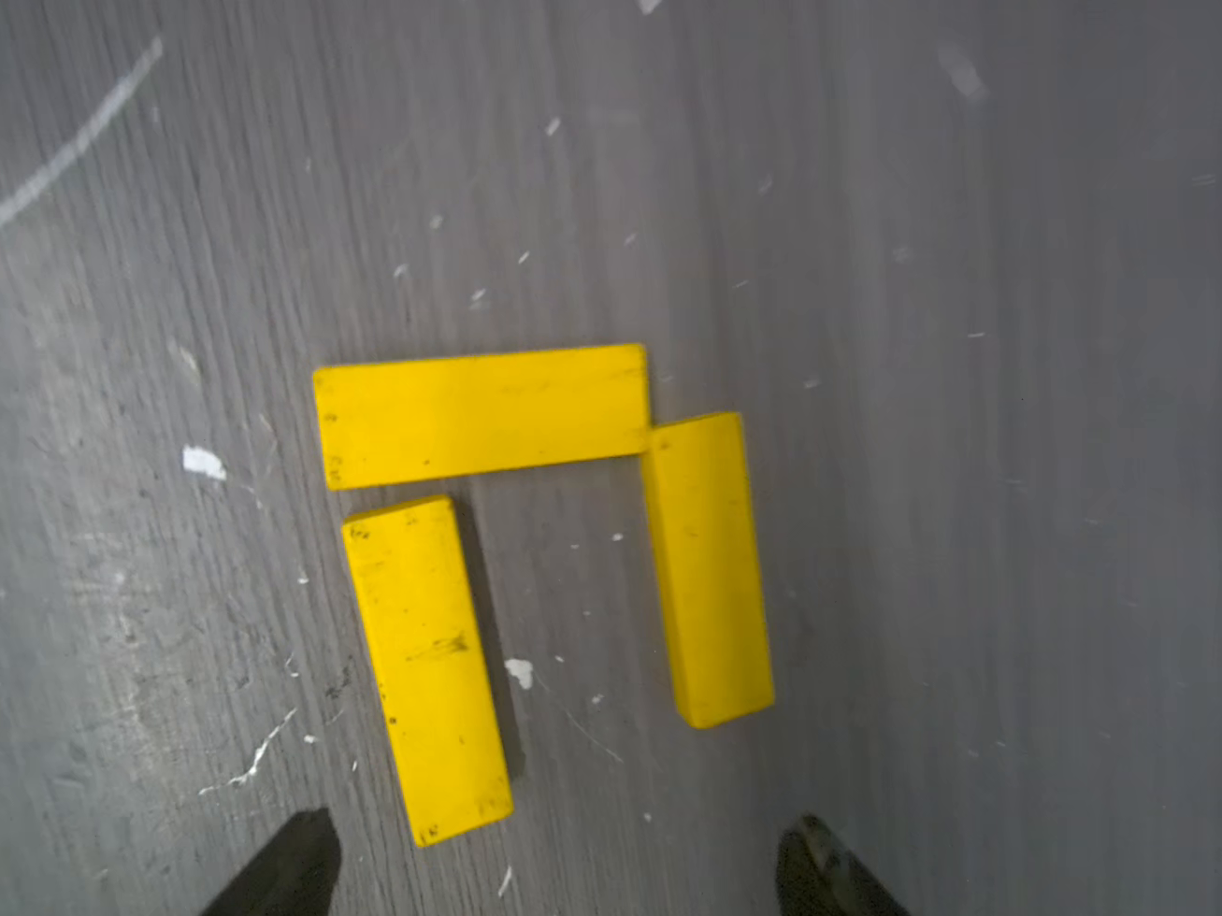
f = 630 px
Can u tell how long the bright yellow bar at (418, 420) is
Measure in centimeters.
~8.2cm
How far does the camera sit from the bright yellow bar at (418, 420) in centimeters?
~15.5cm
